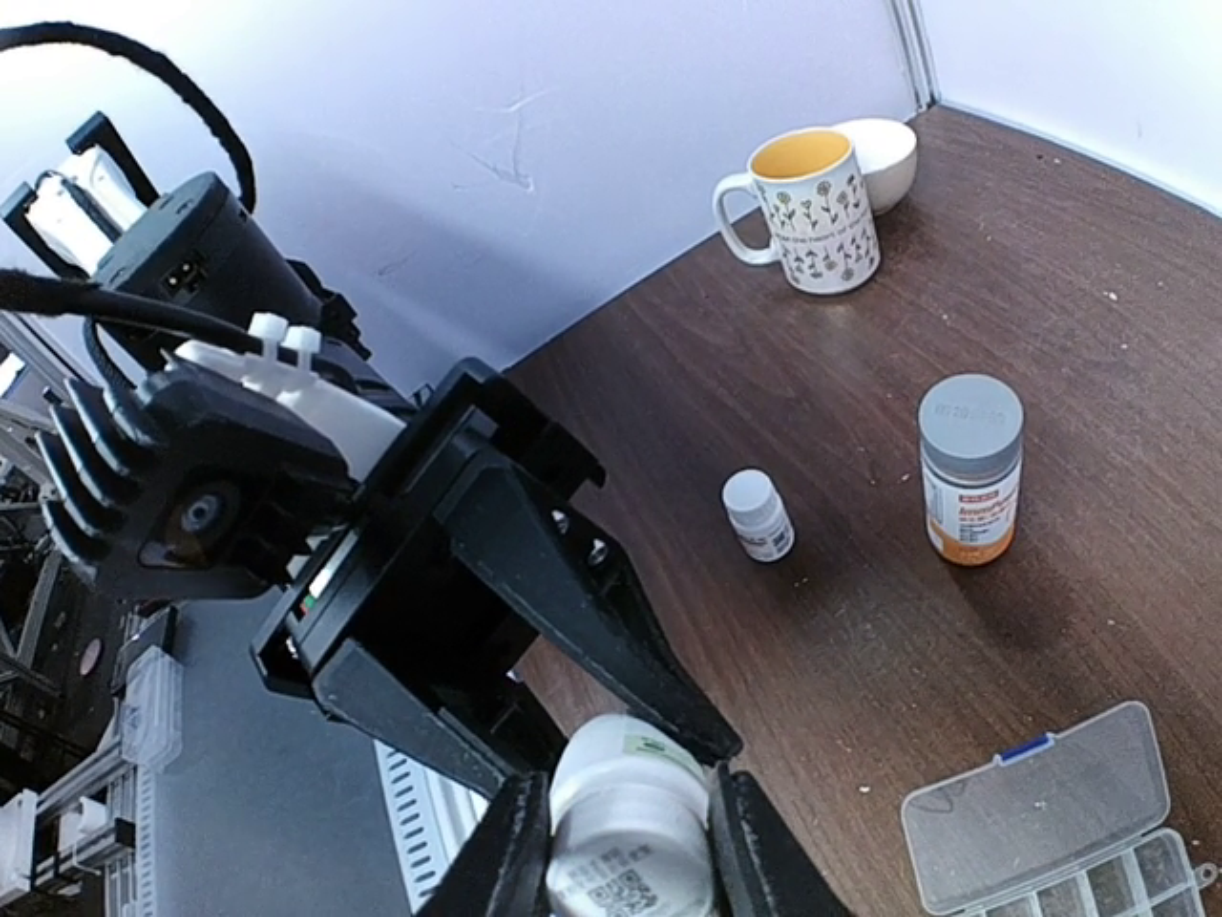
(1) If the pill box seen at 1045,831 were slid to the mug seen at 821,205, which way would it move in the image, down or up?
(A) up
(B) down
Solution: A
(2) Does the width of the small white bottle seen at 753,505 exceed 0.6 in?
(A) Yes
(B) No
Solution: A
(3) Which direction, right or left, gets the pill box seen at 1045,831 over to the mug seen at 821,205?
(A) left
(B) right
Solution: A
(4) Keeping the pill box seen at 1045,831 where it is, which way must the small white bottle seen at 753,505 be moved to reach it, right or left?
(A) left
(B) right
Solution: B
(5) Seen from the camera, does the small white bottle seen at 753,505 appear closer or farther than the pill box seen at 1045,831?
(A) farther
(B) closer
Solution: A
